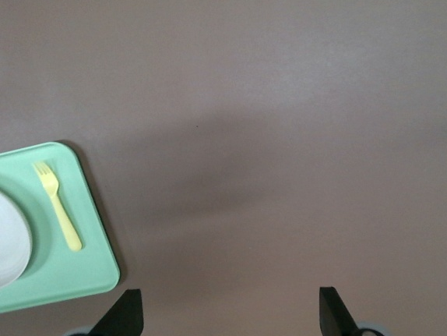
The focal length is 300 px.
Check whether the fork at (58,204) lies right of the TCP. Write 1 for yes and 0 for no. 0
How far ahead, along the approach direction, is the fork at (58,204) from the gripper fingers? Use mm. Around 323 mm forward.
